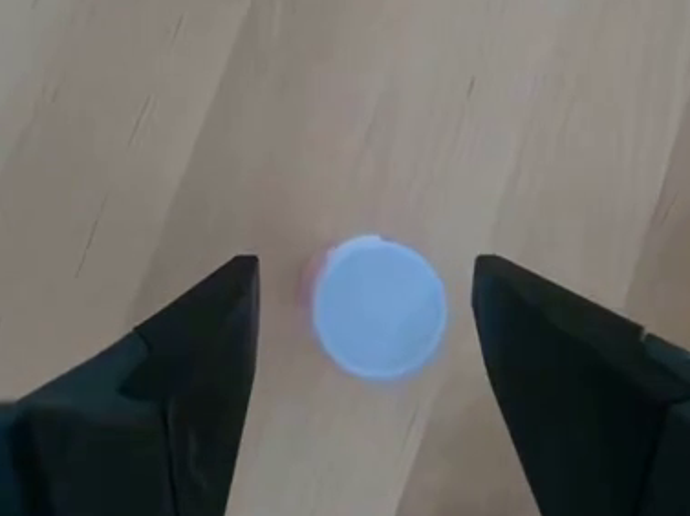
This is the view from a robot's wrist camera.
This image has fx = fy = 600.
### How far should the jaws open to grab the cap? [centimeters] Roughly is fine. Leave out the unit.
3

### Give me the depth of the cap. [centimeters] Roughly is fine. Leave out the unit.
12

